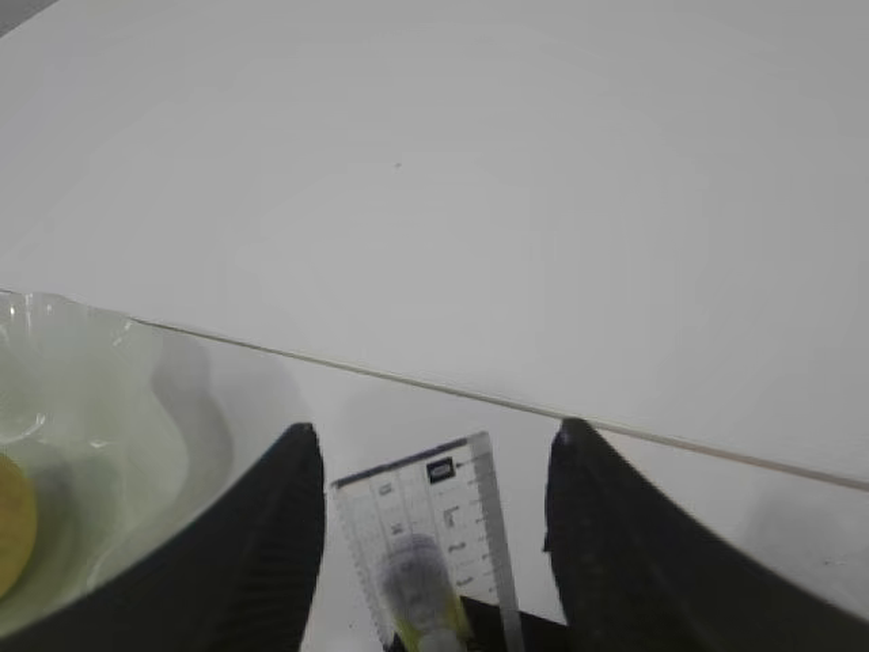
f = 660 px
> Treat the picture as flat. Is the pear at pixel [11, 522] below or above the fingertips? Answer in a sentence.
In the picture, the pear at pixel [11, 522] is below the fingertips.
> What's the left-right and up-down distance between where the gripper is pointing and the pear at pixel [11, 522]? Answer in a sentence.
The end effector points straight at the pear at pixel [11, 522] after shifting 16.6cm to the left and 11.9cm down.
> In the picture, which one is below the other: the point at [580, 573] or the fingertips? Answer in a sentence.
The point at [580, 573] appears below the fingertips in the picture.
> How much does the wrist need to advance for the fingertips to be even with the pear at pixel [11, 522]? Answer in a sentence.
In the gripper's forward direction, the gap from the tips to the pear at pixel [11, 522] measures 11.3cm.
